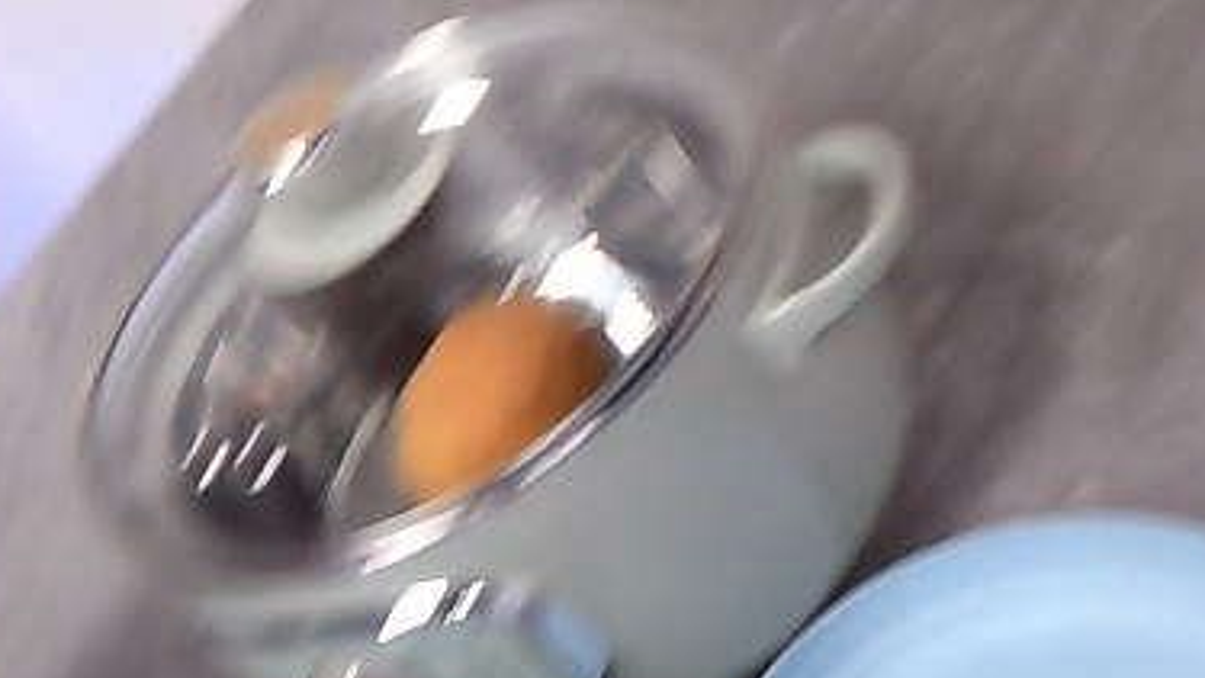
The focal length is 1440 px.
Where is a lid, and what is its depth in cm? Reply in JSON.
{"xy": [441, 261], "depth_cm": 53.9}
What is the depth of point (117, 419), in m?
0.482
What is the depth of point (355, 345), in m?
0.547
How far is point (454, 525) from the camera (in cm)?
36.5
